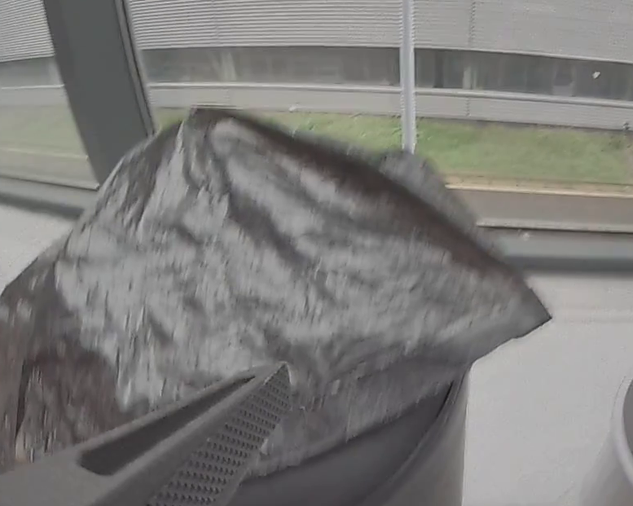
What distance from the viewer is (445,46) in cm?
64.8

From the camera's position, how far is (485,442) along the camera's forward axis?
1.961 ft

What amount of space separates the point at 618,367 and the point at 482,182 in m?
0.45

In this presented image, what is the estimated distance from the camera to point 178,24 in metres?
0.81

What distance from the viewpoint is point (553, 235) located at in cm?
80.4

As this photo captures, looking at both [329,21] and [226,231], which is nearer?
[226,231]

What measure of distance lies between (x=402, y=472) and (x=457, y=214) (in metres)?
0.16

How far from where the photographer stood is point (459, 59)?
2.139ft

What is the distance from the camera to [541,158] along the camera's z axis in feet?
2.37

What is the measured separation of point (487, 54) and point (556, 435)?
0.65 metres

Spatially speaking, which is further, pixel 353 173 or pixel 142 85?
pixel 142 85

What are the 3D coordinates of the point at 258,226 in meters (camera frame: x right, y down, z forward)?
(-0.038, -0.017, 0.287)

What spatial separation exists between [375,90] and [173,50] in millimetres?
450

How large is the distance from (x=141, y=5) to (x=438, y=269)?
2.926 ft

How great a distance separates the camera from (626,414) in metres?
0.43

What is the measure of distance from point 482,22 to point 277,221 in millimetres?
554

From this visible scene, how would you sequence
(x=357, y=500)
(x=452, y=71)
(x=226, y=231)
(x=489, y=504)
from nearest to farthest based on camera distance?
(x=357, y=500)
(x=226, y=231)
(x=489, y=504)
(x=452, y=71)

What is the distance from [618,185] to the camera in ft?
2.28

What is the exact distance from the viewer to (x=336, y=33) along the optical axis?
2.320 feet

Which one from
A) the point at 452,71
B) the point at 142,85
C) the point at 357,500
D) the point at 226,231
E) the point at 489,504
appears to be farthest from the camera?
the point at 142,85

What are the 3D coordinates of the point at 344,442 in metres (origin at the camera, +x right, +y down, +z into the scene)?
(0.009, 0.095, 0.215)

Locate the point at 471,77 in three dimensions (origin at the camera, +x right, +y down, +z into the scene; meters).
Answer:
(0.262, -0.310, 0.667)

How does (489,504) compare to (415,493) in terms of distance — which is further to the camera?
(489,504)
